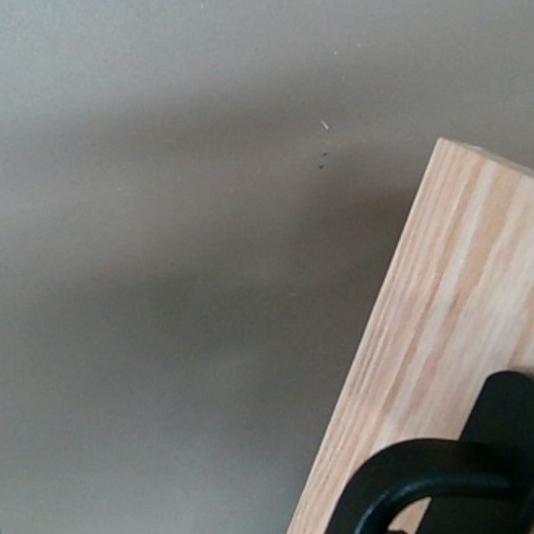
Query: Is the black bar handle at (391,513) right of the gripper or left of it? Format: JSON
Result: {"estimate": "right"}
